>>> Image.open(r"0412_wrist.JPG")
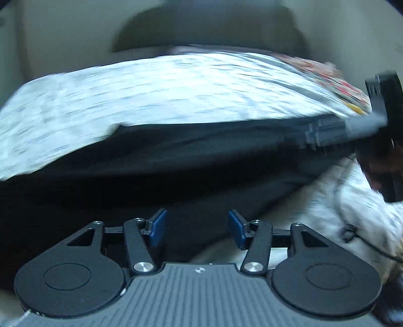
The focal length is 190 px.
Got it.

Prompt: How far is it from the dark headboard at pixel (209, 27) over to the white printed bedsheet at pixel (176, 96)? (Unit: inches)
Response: Approx. 50.4 inches.

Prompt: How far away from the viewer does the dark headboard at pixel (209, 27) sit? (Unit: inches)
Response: Approx. 47.8 inches.

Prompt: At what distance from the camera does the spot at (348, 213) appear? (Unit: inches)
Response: Approx. 8.1 inches.

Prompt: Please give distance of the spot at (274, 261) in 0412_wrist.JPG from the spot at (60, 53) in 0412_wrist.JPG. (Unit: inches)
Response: Approx. 66.5 inches.

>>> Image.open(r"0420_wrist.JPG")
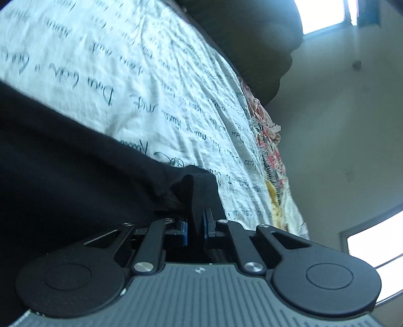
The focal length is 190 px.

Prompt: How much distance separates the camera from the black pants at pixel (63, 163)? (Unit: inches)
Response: Approx. 4.3 inches.

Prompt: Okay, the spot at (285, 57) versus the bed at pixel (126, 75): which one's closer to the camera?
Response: The bed at pixel (126, 75).

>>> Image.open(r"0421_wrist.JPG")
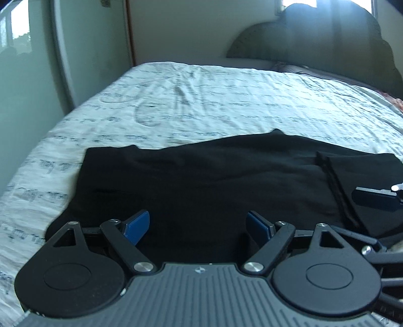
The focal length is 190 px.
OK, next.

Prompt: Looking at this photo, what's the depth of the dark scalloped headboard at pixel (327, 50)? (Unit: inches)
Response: Approx. 40.4 inches.

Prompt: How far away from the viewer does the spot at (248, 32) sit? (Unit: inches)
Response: Approx. 43.7 inches.

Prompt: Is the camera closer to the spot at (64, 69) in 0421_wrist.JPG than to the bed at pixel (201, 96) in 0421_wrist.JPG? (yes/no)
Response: No.

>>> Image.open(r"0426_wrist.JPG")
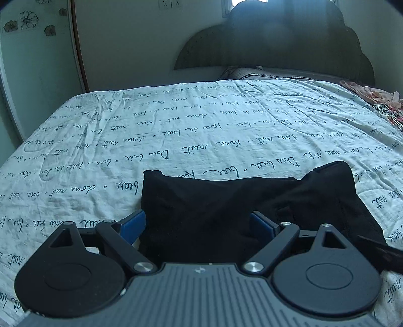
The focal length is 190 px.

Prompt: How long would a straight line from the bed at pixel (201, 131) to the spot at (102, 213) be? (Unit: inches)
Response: Approx. 9.5 inches.

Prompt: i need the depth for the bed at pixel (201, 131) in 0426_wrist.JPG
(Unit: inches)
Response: Approx. 14.6 inches.

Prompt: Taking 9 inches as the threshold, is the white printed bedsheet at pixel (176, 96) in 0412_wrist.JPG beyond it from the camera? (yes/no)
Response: Yes.

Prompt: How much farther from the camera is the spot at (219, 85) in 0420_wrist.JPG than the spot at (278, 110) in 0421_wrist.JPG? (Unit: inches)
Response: 6.6 inches.

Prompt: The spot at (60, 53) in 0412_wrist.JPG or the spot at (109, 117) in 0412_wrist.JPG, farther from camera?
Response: The spot at (60, 53) in 0412_wrist.JPG.

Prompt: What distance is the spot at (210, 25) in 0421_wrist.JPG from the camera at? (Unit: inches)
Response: Approx. 44.4 inches.

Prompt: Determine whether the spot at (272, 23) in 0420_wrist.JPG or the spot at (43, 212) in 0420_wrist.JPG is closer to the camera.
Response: The spot at (43, 212) in 0420_wrist.JPG.

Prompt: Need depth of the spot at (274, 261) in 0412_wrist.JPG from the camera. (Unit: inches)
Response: Approx. 6.2 inches.

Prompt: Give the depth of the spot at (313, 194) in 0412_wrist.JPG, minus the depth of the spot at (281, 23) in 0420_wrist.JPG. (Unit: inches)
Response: -33.1 inches.

